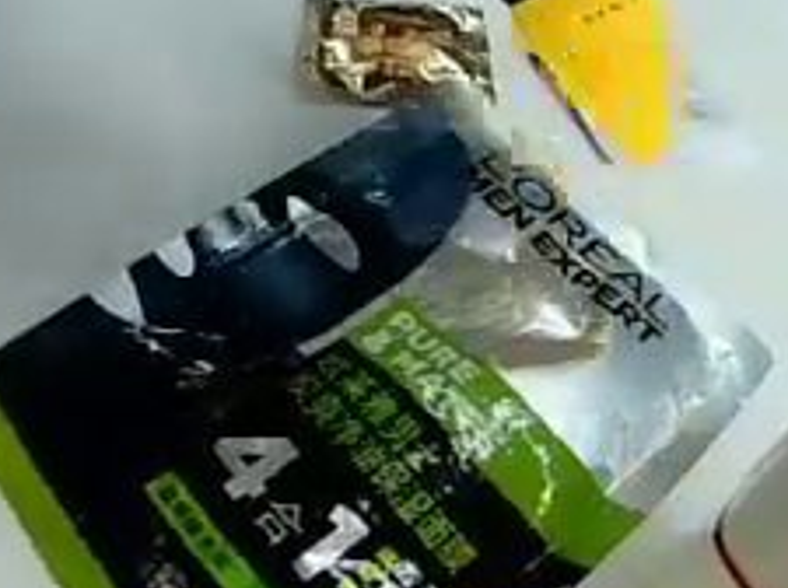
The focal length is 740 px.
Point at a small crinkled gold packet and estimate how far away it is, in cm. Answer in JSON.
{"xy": [369, 50], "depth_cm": 23.0}
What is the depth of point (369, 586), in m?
0.11
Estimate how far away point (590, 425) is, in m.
0.13
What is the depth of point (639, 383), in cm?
13.8
